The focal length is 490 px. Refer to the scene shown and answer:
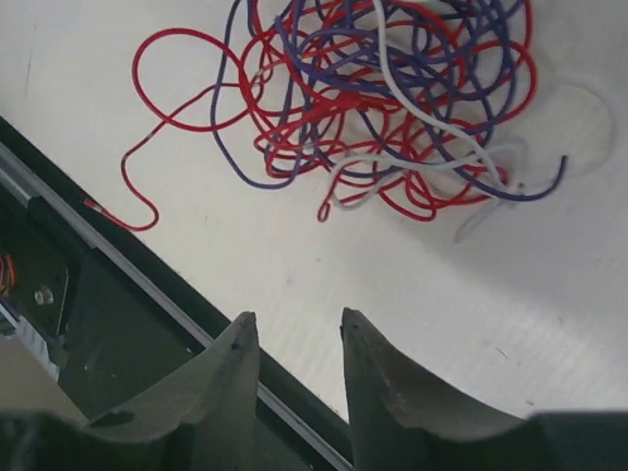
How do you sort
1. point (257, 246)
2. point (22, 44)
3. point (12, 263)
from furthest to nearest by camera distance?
point (12, 263)
point (22, 44)
point (257, 246)

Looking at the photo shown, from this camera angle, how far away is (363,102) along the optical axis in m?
0.179

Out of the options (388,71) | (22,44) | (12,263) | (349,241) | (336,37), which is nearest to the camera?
(388,71)

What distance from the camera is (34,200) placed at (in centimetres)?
33.2

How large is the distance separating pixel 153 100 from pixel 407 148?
143 mm

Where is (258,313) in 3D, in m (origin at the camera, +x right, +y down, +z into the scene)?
(-0.029, 0.040, 0.250)

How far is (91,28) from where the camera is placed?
0.891ft

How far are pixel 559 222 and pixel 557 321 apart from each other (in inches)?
1.39

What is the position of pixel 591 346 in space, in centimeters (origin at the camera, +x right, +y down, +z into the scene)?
(9.7, 3.9, 17.0)

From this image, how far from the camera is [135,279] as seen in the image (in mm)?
303

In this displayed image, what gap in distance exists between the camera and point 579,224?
0.165 metres

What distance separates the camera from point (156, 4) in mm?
243

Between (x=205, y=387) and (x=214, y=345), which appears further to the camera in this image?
(x=214, y=345)

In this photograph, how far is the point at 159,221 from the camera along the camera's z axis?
10.83 inches

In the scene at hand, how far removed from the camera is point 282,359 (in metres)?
0.248

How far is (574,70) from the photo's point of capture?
0.158 metres

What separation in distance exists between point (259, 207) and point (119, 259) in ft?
0.407

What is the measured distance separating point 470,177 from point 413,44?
5.2 centimetres

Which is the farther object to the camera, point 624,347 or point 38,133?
point 38,133

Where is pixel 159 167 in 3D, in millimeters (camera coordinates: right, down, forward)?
(-83, -36, 266)

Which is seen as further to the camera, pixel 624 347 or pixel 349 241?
pixel 349 241

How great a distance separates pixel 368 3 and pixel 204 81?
3.72 inches

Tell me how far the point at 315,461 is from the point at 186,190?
0.517 ft
